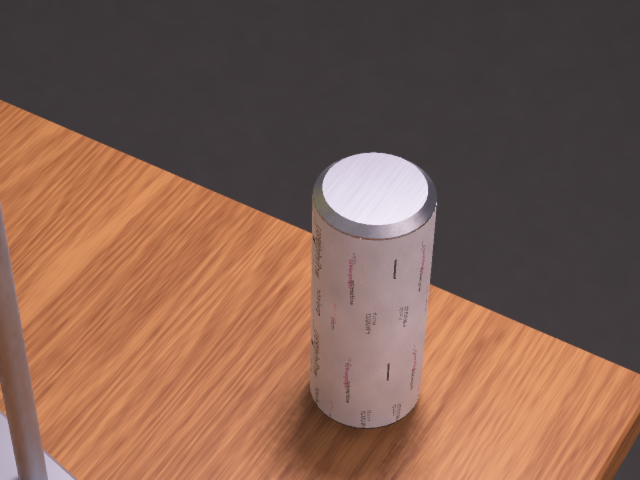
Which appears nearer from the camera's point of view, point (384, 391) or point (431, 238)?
point (431, 238)

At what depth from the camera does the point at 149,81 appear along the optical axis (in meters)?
2.048

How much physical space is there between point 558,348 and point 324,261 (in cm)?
16.4

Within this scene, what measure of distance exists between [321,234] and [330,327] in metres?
0.053

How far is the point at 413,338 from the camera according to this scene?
73.3cm

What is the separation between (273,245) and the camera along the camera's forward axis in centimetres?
85.6

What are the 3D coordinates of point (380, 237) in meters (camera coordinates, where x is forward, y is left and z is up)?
(0.676, -0.025, 0.001)

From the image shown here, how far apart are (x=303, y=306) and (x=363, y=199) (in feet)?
0.492

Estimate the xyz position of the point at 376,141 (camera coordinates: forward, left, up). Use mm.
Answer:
(1973, -68, 119)

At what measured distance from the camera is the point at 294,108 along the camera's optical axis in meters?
2.015

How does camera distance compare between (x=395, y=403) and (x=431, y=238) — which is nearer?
(x=431, y=238)

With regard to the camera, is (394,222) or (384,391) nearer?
(394,222)

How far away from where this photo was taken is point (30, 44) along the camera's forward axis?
6.882ft

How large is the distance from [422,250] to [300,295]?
0.487 ft

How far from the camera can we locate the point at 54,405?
77.8 cm

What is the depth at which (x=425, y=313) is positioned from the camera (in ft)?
2.409

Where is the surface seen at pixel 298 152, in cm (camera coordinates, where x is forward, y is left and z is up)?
(195.7, 2.6, 10.5)

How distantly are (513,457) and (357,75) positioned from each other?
4.394 feet

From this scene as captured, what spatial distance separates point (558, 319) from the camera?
177.1 centimetres

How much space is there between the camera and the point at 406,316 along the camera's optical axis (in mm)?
717

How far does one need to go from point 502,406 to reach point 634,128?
1.270m
